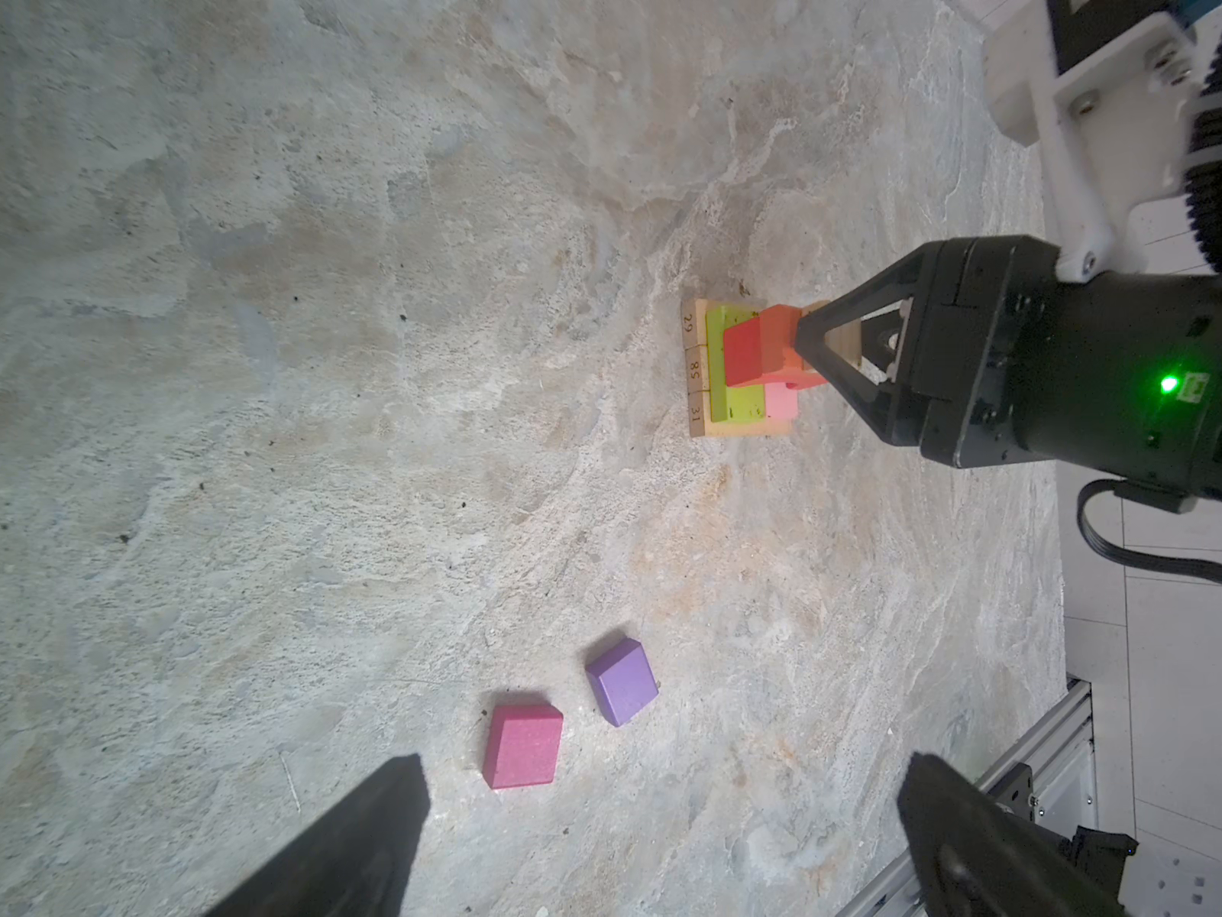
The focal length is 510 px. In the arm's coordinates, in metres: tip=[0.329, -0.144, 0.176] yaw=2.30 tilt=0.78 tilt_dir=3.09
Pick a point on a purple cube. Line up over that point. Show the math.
Purple cube: pixel (621, 676)
Where the gripper would land: (444, 630)
Error right in the image ≈ 0.084 m
Error up in the image ≈ -0.031 m
Image right, in the arm's axes = (cos(yaw), sin(yaw)) = (cos(2.30), sin(2.30)) = (-0.666, 0.746)
Image up, in the arm's axes = (-sin(yaw), cos(yaw)) = (-0.746, -0.666)
Move = error right * image right + error up * image up = 0.084 * (-0.666, 0.746) + (-0.031) * (-0.746, -0.666) = (-0.033, 0.083) m
Target = tip + move = (0.329, -0.144) + (-0.033, 0.083) = (0.296, -0.061) m
Distance to move = sqrt((-0.033)^2 + 0.083^2) = 0.089 m
Lined up before the move (within 0.02 m)? 0.089 >= 0.02, so no
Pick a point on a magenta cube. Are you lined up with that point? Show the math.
Magenta cube: pixel (524, 740)
Where the gripper would land: (444, 630)
Error right in the image ≈ 0.033 m
Error up in the image ≈ -0.048 m
Image right, in the arm's axes = (cos(yaw), sin(yaw)) = (cos(2.30), sin(2.30)) = (-0.666, 0.746)
Image up, in the arm's axes = (-sin(yaw), cos(yaw)) = (-0.746, -0.666)
Move = error right * image right + error up * image up = 0.033 * (-0.666, 0.746) + (-0.048) * (-0.746, -0.666) = (0.014, 0.057) m
Target = tip + move = (0.329, -0.144) + (0.014, 0.057) = (0.343, -0.087) m
Distance to move = sqrt(0.014^2 + 0.057^2) = 0.059 m
Lined up (within 0.02 m)? 0.059 >= 0.02, so no
